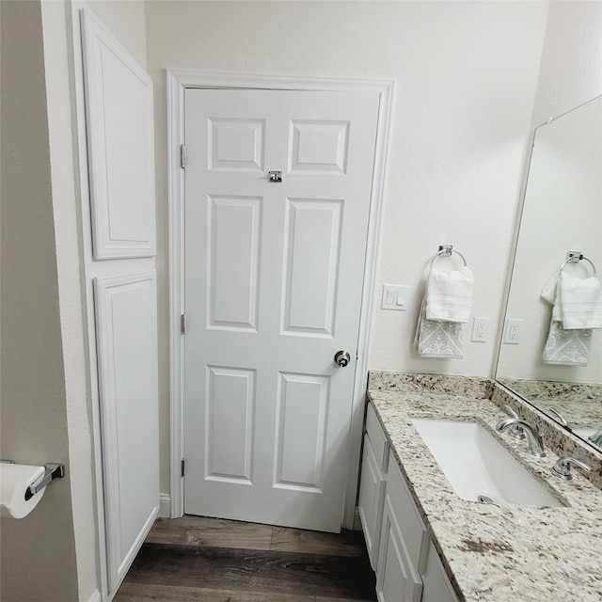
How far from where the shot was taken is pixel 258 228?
4.54ft

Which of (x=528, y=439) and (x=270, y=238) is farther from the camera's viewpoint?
(x=270, y=238)

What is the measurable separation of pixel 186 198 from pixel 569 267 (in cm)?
152

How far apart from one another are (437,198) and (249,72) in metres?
0.96

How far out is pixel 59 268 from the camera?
88cm

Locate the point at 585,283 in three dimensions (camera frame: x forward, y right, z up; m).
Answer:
(1.01, 0.93, 0.06)

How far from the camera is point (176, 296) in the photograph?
1.45 meters

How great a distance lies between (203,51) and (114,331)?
1.20 meters

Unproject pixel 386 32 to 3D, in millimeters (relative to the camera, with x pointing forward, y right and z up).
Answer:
(1251, 347, 1093)

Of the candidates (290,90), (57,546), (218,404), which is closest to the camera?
(57,546)

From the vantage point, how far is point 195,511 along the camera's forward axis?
64.6 inches

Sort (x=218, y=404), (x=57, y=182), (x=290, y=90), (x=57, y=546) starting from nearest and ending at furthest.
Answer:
(x=57, y=182), (x=57, y=546), (x=290, y=90), (x=218, y=404)

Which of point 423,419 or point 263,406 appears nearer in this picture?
point 423,419

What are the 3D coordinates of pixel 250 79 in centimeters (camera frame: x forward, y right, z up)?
(129, -21, 93)

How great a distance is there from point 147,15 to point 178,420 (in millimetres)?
1806

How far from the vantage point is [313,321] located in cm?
144

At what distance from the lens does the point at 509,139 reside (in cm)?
131

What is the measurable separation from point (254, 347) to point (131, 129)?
1.01 metres

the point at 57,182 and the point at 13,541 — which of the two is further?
the point at 13,541

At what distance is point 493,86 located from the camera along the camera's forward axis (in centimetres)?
127

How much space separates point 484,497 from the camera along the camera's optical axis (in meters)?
1.05

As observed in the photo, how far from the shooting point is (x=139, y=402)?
4.34 ft

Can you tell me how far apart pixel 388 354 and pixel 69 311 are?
4.14 feet
